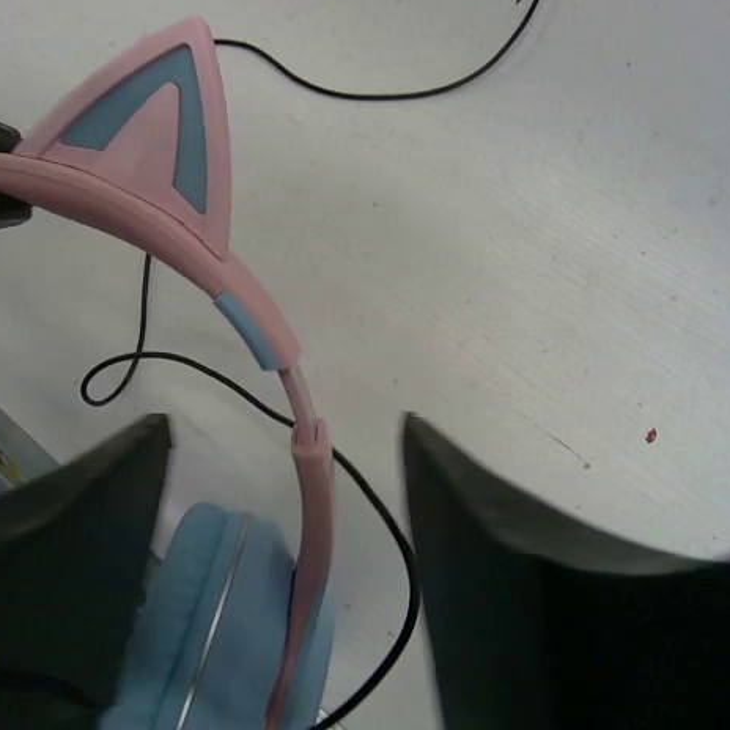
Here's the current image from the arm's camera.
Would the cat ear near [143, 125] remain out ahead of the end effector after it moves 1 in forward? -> Yep.
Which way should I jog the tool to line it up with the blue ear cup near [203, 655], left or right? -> left
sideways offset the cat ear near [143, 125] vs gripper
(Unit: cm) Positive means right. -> -3
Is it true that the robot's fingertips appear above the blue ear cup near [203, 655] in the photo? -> Yep.
